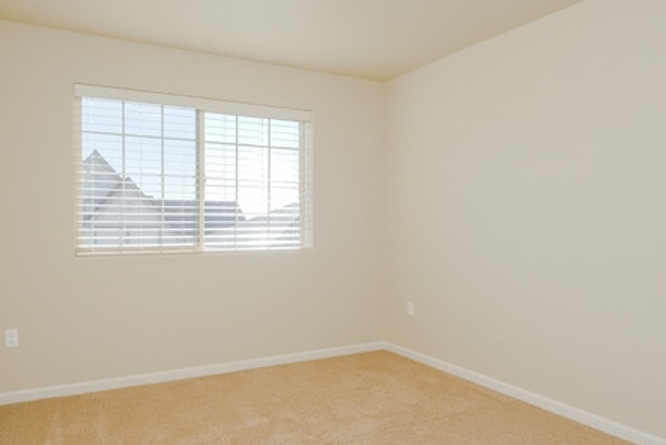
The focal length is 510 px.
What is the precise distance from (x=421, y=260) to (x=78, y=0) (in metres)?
3.12

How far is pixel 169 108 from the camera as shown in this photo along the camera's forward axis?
12.4 feet

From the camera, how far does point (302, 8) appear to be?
10.1ft

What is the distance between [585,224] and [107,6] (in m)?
3.15

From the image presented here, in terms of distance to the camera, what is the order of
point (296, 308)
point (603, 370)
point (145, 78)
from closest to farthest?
point (603, 370) < point (145, 78) < point (296, 308)

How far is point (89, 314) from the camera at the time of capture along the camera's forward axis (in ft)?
11.5

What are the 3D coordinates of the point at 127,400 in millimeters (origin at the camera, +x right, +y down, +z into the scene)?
(-1360, 1174, 3339)

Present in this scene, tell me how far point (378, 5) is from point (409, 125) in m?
1.52

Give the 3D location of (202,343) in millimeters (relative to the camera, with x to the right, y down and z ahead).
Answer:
(-1008, 929, 3899)

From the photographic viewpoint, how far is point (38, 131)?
10.9 feet

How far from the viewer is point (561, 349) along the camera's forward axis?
318 centimetres

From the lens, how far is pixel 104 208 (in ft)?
11.8

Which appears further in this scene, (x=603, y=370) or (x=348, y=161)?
(x=348, y=161)

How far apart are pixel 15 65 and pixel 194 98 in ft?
3.86

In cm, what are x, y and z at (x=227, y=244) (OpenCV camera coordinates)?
(-85, 17, 405)

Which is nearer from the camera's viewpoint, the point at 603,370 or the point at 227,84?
the point at 603,370

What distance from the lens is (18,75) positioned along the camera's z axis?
10.7ft

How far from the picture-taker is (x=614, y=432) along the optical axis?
2.87 m

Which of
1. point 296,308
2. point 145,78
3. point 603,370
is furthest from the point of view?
point 296,308

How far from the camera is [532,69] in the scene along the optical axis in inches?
132

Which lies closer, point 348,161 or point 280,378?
point 280,378

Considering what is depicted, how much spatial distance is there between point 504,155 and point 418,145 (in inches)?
36.4

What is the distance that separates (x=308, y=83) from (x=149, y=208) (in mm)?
1699
